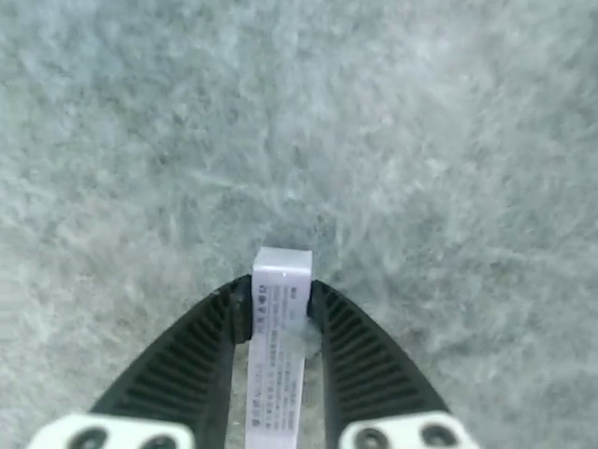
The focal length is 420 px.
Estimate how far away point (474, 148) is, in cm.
12.3
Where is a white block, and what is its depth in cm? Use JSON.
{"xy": [277, 323], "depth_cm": 12.0}
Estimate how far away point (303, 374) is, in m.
0.126
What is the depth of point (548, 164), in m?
0.123
